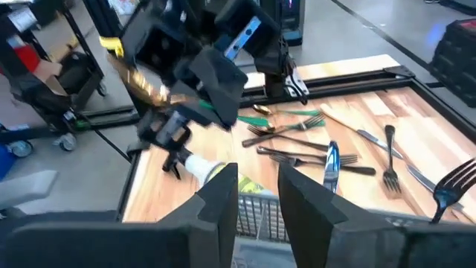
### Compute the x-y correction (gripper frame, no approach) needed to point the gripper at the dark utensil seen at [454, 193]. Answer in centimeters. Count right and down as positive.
[21.6, 9.2]

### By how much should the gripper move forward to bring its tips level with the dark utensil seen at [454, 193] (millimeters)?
117

